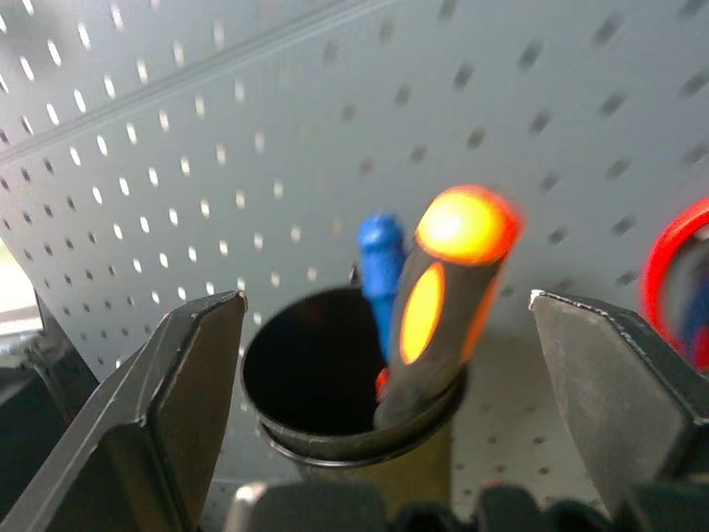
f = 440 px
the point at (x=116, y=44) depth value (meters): 0.199
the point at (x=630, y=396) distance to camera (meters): 0.072
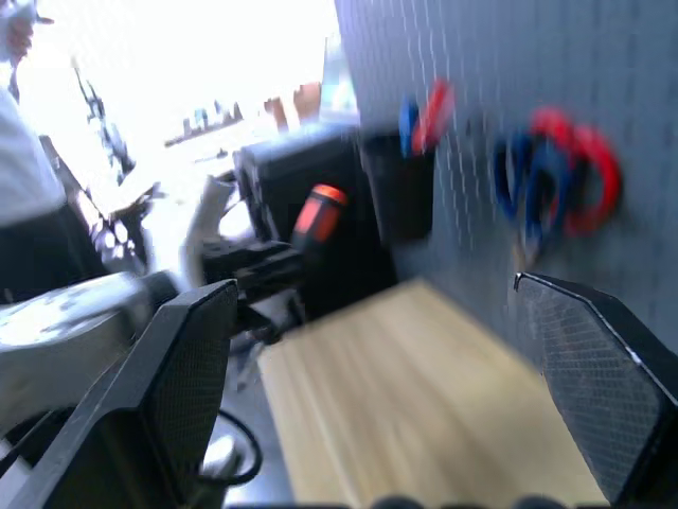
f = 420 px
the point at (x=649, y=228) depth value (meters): 0.253
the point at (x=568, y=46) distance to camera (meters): 0.253
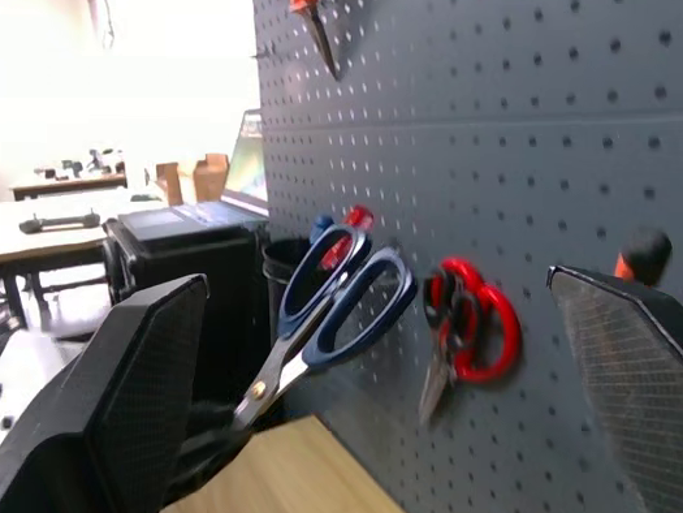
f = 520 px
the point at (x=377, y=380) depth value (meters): 0.515
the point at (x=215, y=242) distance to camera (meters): 0.807
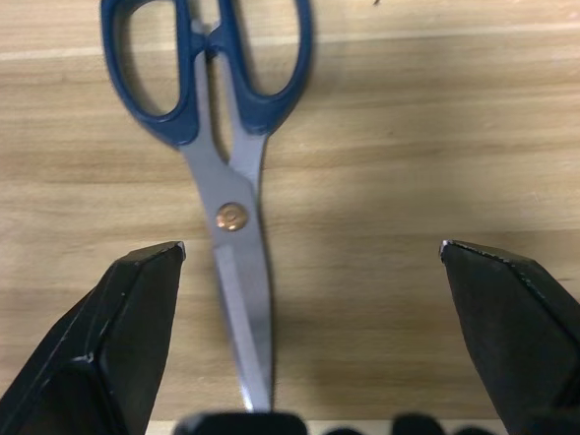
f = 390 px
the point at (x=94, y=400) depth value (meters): 0.061
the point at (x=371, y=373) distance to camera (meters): 0.120
